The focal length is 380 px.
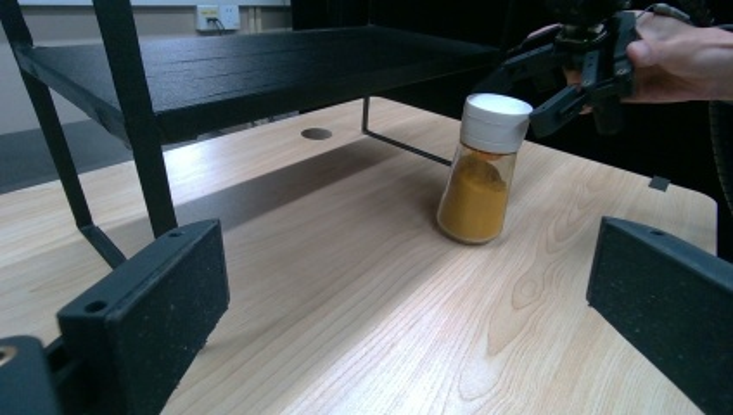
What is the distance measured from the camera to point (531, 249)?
0.436m

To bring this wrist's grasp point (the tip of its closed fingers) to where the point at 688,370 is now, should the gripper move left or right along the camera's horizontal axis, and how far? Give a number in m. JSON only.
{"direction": "right", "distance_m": 0.053}

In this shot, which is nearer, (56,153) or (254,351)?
(254,351)

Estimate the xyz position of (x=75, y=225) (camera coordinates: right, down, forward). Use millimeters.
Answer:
(-321, 19, 410)

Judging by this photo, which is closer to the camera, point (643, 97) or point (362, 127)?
point (643, 97)

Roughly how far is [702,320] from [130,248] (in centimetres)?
44.0

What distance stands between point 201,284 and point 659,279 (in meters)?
0.098

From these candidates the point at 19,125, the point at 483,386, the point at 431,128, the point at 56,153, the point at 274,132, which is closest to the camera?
the point at 483,386

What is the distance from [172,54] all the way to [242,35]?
130 mm

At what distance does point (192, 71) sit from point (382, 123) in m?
0.532

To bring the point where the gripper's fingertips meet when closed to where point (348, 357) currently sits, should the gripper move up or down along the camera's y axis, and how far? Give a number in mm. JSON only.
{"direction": "down", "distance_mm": 109}

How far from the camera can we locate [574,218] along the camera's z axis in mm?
502

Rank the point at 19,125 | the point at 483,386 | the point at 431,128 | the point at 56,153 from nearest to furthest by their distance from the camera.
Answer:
the point at 483,386
the point at 56,153
the point at 431,128
the point at 19,125

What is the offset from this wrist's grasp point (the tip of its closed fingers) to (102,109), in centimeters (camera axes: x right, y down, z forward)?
(-15.8, -6.3, 9.6)

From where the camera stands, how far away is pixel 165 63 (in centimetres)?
29.9

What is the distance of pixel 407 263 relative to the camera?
397mm

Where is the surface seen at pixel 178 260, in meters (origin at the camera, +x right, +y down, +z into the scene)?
(-0.036, 0.010, 0.071)

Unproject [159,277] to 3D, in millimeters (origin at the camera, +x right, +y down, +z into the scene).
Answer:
(-36, 12, 66)

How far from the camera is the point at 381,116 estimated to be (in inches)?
32.37

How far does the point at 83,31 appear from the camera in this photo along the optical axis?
1.287 metres

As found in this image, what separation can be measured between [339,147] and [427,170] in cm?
16.0

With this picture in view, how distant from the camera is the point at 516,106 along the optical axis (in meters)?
0.370

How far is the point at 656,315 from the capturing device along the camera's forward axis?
80 millimetres

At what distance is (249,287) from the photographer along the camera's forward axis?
0.350 meters

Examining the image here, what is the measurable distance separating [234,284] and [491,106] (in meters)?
0.298

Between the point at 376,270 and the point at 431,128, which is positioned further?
the point at 431,128

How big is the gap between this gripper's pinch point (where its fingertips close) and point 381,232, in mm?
330
